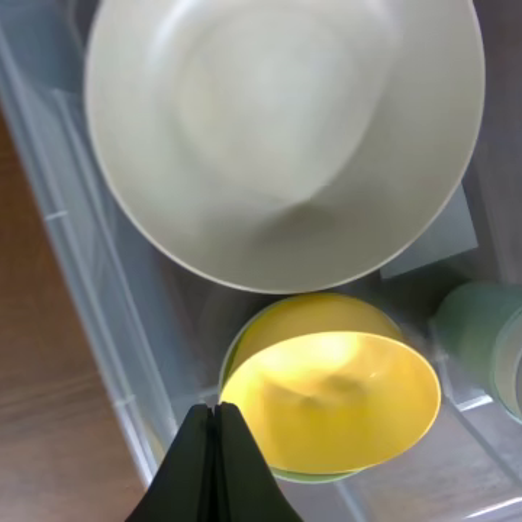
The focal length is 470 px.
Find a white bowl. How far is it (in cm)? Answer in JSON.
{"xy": [283, 110], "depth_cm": 28.5}
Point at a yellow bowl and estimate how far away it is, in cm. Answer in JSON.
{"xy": [335, 392], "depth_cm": 31.8}
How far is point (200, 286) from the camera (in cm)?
32.5
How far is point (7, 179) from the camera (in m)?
0.310
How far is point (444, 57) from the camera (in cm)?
25.1
